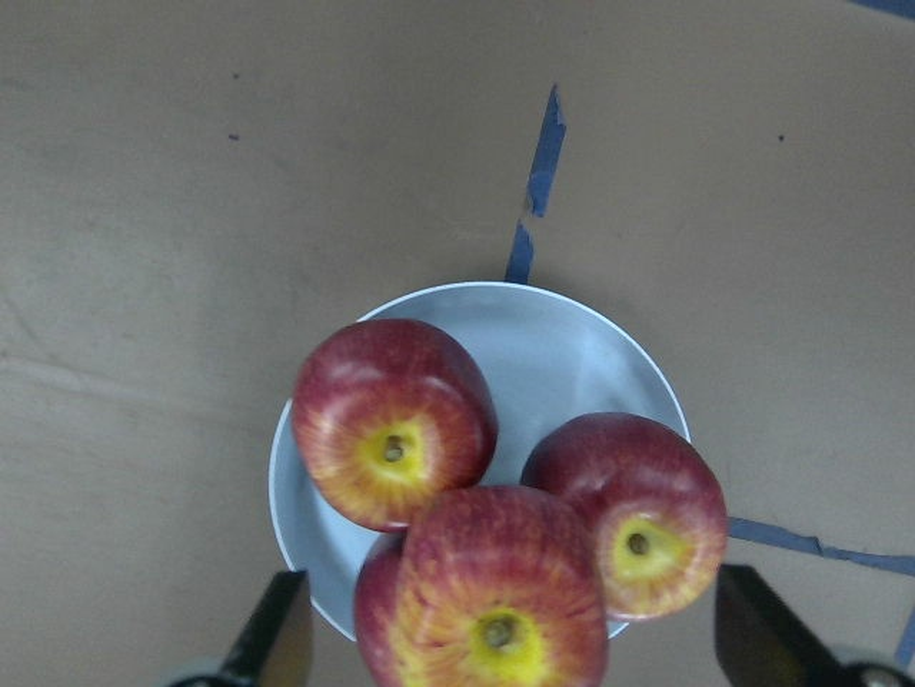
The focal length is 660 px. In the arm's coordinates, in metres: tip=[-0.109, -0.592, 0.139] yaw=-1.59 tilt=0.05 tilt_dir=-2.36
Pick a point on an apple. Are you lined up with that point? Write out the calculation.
Apple: at (644, 490)
Where the gripper would land: (499, 534)
Gap right in the picture ≈ 0.055 m
Gap up in the picture ≈ -0.004 m
Picture right, in the arm's axes = (cos(yaw), sin(yaw)) = (cos(-1.59), sin(-1.59)) = (-0.019, -1.000)
Picture up, in the arm's axes = (-sin(yaw), cos(yaw)) = (1.000, -0.019)
Move = gap right × picture right + gap up × picture up = 0.055 × (-0.019, -1.000) + (-0.004) × (1.000, -0.019) = (-0.005, -0.055) m
Target = tip + move = (-0.109, -0.592) + (-0.005, -0.055) = (-0.114, -0.647) m
Distance to move = √((-0.005)² + (-0.055)²) = 0.055 m
Lined up (within 0.02 m)? 0.055 ≥ 0.02, so no
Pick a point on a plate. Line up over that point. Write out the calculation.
Plate: at (554, 361)
Where the gripper would land: (499, 534)
Gap right in the picture ≈ 0.033 m
Gap up in the picture ≈ 0.032 m
Picture right, in the arm's axes = (cos(yaw), sin(yaw)) = (cos(-1.59), sin(-1.59)) = (-0.019, -1.000)
Picture up, in the arm's axes = (-sin(yaw), cos(yaw)) = (1.000, -0.019)
Move = gap right × picture right + gap up × picture up = 0.033 × (-0.019, -1.000) + 0.032 × (1.000, -0.019) = (0.031, -0.034) m
Target = tip + move = (-0.109, -0.592) + (0.031, -0.034) = (-0.078, -0.626) m
Distance to move = √(0.031² + (-0.034)²) = 0.046 m
Lined up before the move (within 0.02 m)? 0.046 ≥ 0.02, so no
